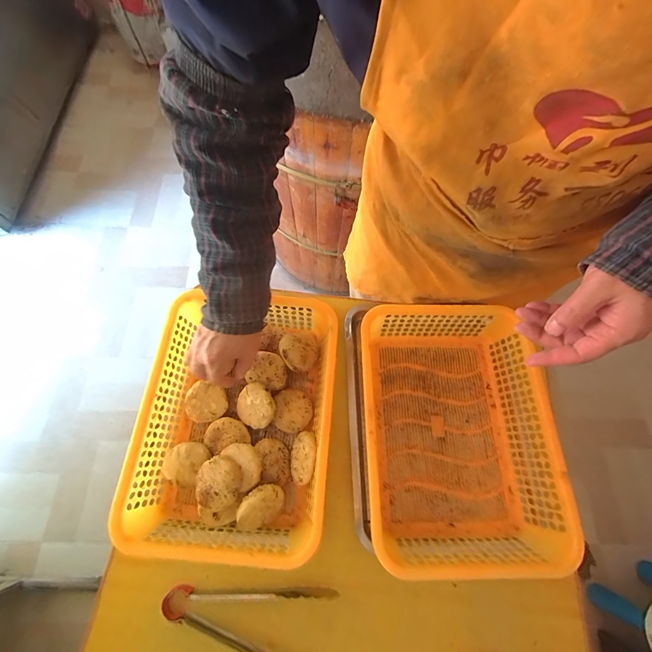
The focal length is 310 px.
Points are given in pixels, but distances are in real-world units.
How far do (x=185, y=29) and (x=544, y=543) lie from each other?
26.64 inches

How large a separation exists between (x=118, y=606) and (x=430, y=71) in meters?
0.667

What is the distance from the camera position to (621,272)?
0.825 ft

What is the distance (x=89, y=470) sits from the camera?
1123 mm

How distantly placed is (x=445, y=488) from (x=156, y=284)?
1255 millimetres

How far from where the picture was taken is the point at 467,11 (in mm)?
156

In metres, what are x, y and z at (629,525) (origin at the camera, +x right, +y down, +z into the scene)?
(1.102, 0.728, 1.145)

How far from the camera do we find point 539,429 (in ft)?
1.478

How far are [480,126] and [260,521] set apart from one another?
507mm

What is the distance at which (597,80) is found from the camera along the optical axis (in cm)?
15.3

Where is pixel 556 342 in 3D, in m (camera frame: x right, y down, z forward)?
(0.225, 0.016, 0.308)

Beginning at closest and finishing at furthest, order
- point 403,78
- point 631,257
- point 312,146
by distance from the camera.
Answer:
point 403,78
point 631,257
point 312,146

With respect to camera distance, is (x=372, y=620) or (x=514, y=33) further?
(x=372, y=620)

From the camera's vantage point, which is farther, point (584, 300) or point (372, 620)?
point (372, 620)

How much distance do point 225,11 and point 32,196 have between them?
1.769m

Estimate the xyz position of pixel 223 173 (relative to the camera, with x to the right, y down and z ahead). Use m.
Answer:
(-0.107, -0.159, 0.328)

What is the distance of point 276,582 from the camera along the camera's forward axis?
0.443 meters

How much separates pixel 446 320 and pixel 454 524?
0.999ft

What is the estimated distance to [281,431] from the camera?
507mm

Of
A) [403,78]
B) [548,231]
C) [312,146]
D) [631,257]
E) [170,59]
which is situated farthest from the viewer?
[312,146]

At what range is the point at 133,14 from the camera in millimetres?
1564

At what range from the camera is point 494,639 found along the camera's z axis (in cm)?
41.7

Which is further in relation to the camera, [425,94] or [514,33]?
[425,94]
